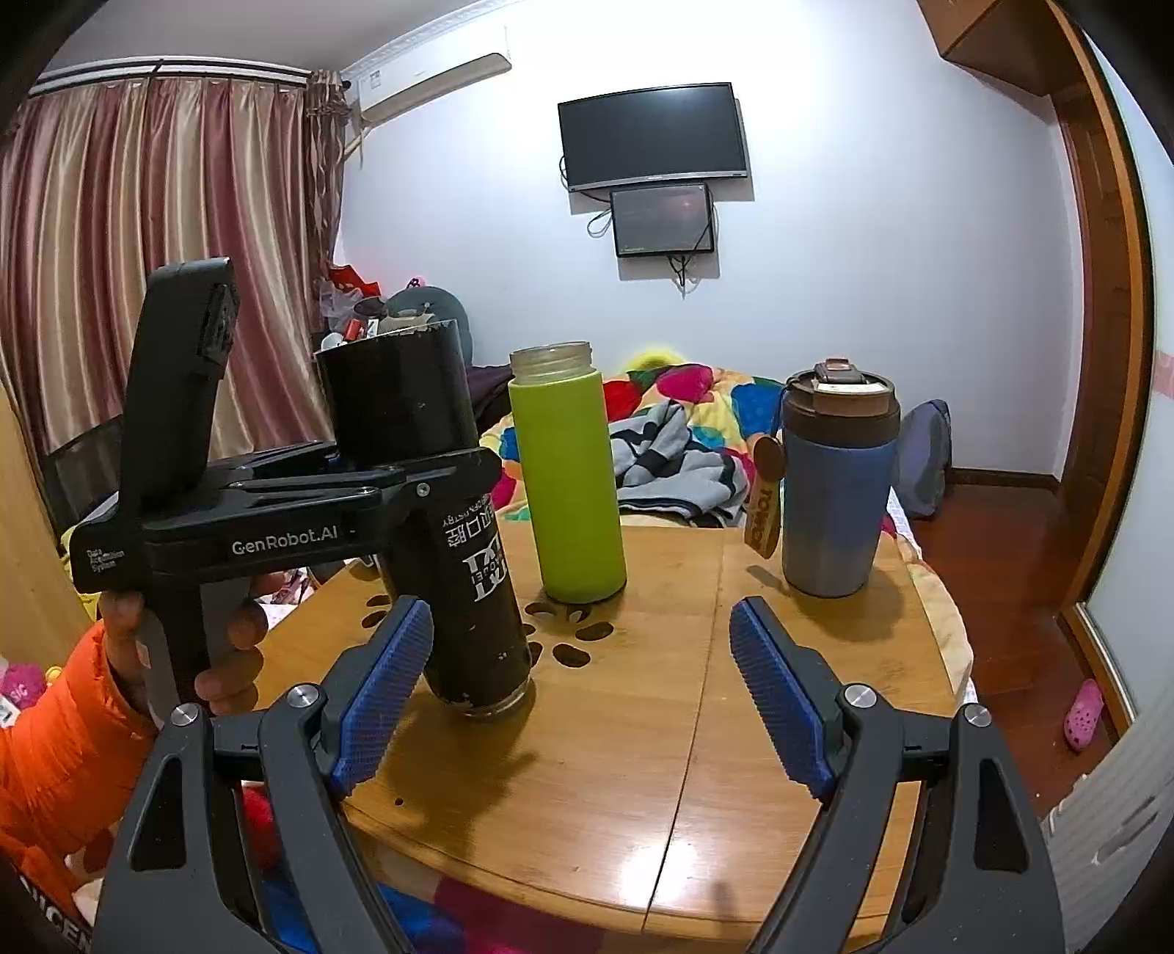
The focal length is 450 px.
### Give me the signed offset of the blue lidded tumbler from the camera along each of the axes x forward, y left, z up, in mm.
(242, -158, 5)

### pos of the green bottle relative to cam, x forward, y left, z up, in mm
(292, 4, 6)

